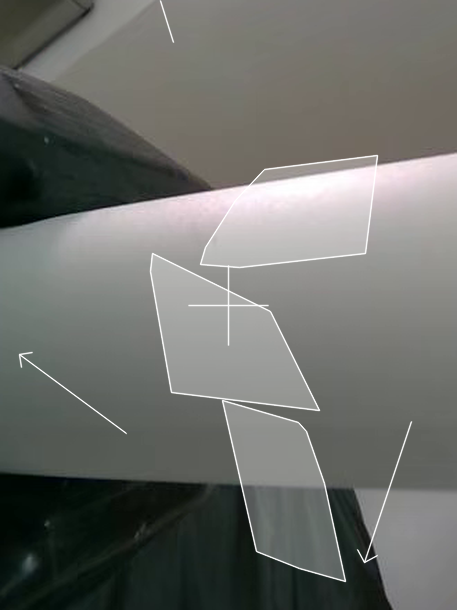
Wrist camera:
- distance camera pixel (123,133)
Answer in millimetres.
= 69
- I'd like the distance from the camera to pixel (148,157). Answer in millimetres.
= 70
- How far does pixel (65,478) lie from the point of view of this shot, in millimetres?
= 64
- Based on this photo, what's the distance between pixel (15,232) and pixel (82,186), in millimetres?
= 9
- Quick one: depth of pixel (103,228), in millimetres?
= 59
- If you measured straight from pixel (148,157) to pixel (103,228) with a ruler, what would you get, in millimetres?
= 16
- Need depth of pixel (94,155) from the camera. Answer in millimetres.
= 62
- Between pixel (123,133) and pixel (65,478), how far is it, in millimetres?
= 40
